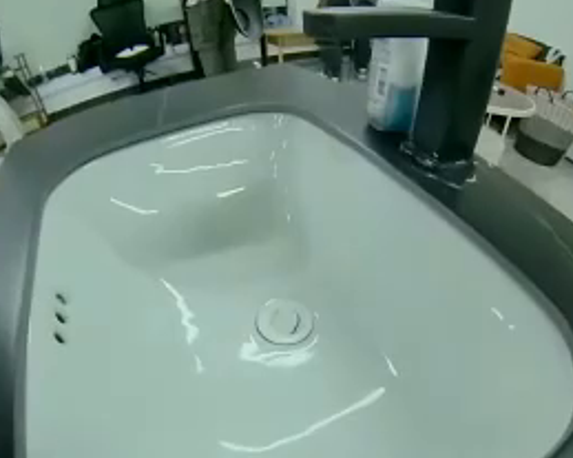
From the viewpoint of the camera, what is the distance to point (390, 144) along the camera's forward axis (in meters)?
0.33

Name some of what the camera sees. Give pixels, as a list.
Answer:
- white sink (430, 403)

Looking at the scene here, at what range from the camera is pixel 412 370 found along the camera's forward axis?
0.25m

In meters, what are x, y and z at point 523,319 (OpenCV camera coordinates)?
(0.152, 0.050, 0.186)

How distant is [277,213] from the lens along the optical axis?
0.44m

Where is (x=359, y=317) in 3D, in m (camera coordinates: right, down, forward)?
(0.074, 0.086, 0.322)

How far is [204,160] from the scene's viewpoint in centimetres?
42.4

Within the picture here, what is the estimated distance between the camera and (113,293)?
1.022 feet

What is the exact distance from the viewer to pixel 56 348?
0.641 feet

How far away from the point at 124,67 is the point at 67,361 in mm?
3607

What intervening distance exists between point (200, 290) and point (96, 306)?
13.2 cm

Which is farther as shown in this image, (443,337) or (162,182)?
(162,182)

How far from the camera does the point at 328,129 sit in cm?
38.4

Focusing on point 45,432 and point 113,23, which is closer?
point 45,432

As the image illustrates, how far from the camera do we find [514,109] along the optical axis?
1.49 meters

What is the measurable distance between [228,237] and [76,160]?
214mm

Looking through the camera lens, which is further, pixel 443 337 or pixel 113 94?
pixel 113 94

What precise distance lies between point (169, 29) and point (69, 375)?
385.1 cm
